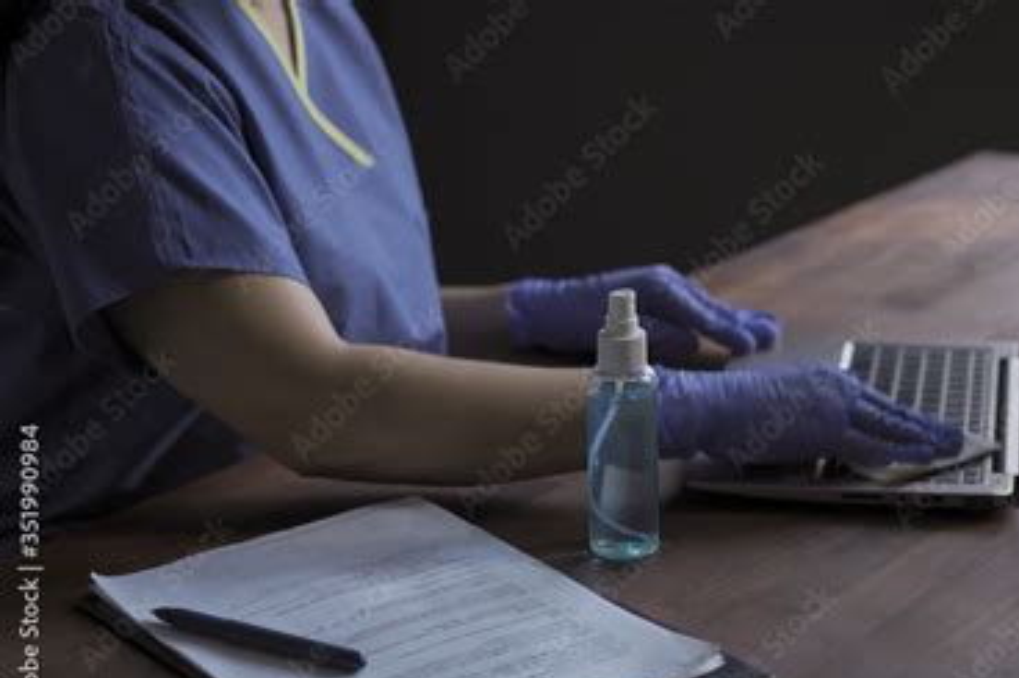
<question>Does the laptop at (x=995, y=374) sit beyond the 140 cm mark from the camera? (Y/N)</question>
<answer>Y</answer>
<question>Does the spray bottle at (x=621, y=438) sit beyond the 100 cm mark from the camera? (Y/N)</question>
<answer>Y</answer>
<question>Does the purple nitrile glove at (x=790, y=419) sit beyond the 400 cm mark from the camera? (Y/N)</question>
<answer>N</answer>
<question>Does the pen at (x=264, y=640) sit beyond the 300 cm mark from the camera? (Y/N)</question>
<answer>N</answer>
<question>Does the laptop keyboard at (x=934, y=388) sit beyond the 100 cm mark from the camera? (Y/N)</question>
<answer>Y</answer>
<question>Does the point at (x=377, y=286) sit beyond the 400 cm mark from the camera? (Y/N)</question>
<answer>N</answer>
